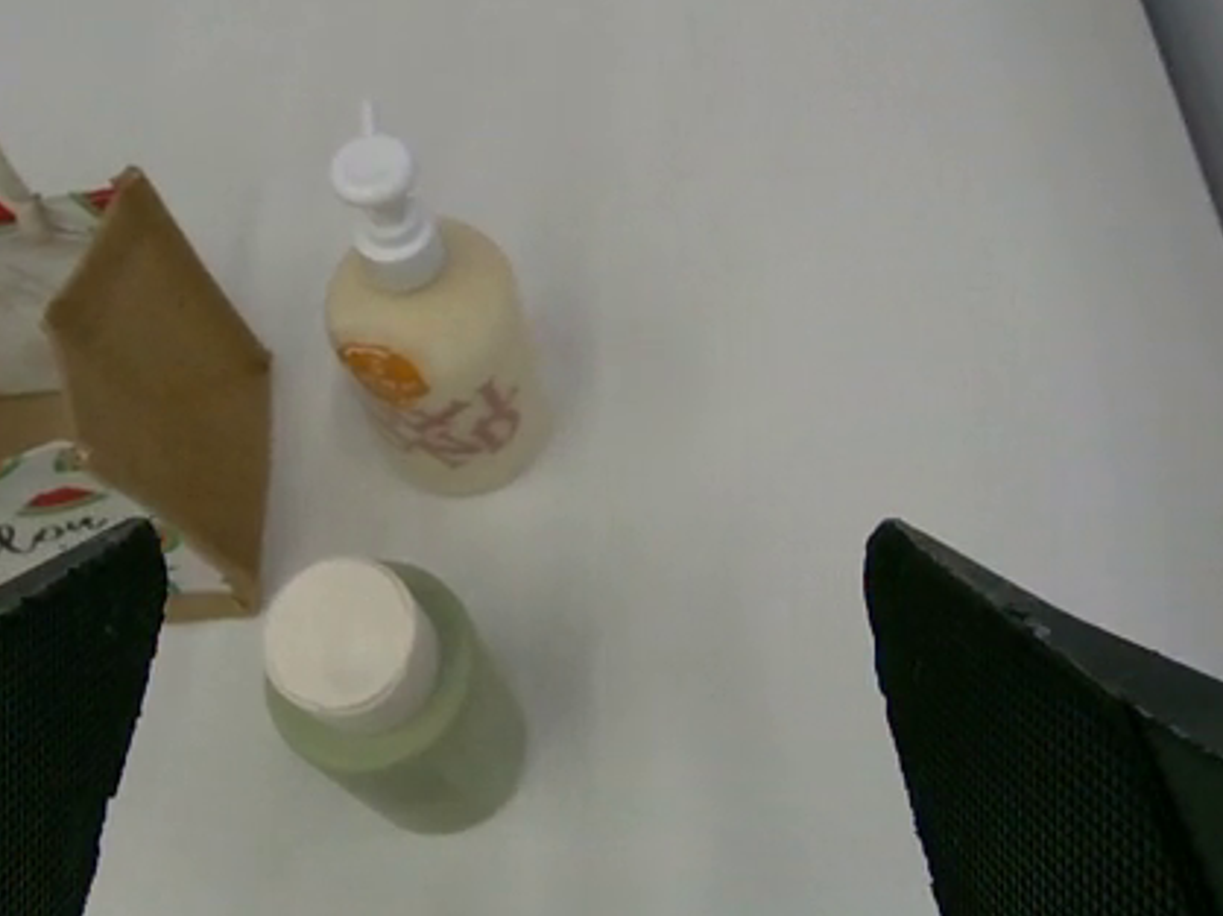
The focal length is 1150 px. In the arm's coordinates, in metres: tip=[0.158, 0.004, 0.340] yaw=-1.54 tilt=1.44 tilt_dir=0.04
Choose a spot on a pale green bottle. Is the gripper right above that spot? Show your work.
Pale green bottle: at (390, 695)
Spot straight below the gripper: (628, 902)
Offset right in the image: about -0.061 m
Offset up in the image: about 0.037 m
Image right, in the arm's axes = (cos(yaw), sin(yaw)) = (cos(-1.54), sin(-1.54)) = (0.031, -1.000)
Image up, in the arm's axes = (-sin(yaw), cos(yaw)) = (1.000, 0.031)
Move = offset right * image right + offset up * image up = -0.061 * (0.031, -1.000) + 0.037 * (1.000, 0.031) = (0.035, 0.062) m
Target = tip + move = (0.158, 0.004) + (0.035, 0.062) = (0.193, 0.066) m
Distance to move = sqrt(0.035^2 + 0.062^2) = 0.071 m
Lined up (within 0.02 m)? 0.071 >= 0.02, so no
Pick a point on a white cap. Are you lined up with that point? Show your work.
White cap: at (349, 645)
Spot straight below the gripper: (628, 902)
Offset right in the image: about -0.072 m
Offset up in the image: about 0.050 m
Image right, in the arm's axes = (cos(yaw), sin(yaw)) = (cos(-1.54), sin(-1.54)) = (0.031, -1.000)
Image up, in the arm's axes = (-sin(yaw), cos(yaw)) = (1.000, 0.031)
Move = offset right * image right + offset up * image up = -0.072 * (0.031, -1.000) + 0.050 * (1.000, 0.031) = (0.048, 0.074) m
Target = tip + move = (0.158, 0.004) + (0.048, 0.074) = (0.206, 0.078) m
Distance to move = sqrt(0.048^2 + 0.074^2) = 0.088 m
Lined up (within 0.02 m)? 0.088 >= 0.02, so no
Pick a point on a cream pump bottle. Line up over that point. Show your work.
Cream pump bottle: at (428, 329)
Spot straight below the gripper: (628, 902)
Offset right in the image: about -0.059 m
Offset up in the image: about 0.180 m
Image right, in the arm's axes = (cos(yaw), sin(yaw)) = (cos(-1.54), sin(-1.54)) = (0.031, -1.000)
Image up, in the arm's axes = (-sin(yaw), cos(yaw)) = (1.000, 0.031)
Move = offset right * image right + offset up * image up = -0.059 * (0.031, -1.000) + 0.180 * (1.000, 0.031) = (0.178, 0.065) m
Target = tip + move = (0.158, 0.004) + (0.178, 0.065) = (0.336, 0.069) m
Distance to move = sqrt(0.178^2 + 0.065^2) = 0.189 m
Lined up before moving (within 0.02 m)? 0.189 >= 0.02, so no
